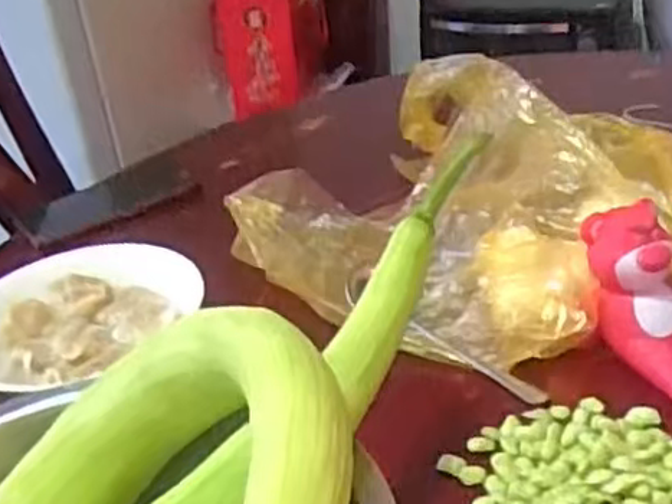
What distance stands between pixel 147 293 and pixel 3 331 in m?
0.101

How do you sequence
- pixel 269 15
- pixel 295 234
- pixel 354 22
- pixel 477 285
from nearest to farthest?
pixel 477 285, pixel 295 234, pixel 269 15, pixel 354 22

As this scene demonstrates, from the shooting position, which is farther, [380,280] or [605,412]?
[605,412]

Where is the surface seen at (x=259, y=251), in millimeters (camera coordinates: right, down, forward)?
(-60, -1, 726)

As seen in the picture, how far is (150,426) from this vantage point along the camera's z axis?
0.458 metres

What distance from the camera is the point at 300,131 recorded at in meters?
0.998

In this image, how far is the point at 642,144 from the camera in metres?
0.739

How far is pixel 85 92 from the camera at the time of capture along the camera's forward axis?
66.15 inches

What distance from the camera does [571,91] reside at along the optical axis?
1220 mm

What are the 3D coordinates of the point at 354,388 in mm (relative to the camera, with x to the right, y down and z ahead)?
(9, 66, 448)

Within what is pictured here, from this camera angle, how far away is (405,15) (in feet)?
6.767

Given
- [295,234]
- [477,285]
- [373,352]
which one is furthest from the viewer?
[295,234]

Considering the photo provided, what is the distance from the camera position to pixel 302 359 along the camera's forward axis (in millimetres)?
381

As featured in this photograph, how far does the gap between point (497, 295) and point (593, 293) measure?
0.205 feet

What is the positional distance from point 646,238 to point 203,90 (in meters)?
1.466

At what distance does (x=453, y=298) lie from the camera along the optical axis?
0.649 m

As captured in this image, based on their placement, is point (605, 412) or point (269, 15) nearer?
point (605, 412)

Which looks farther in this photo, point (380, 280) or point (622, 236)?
point (622, 236)

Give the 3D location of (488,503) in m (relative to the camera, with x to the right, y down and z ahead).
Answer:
(0.083, 0.137, 0.501)

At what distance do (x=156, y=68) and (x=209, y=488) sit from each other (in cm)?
148.4

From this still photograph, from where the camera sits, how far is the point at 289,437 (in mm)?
351

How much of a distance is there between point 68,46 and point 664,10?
1.028 meters

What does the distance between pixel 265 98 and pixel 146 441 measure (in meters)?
1.396
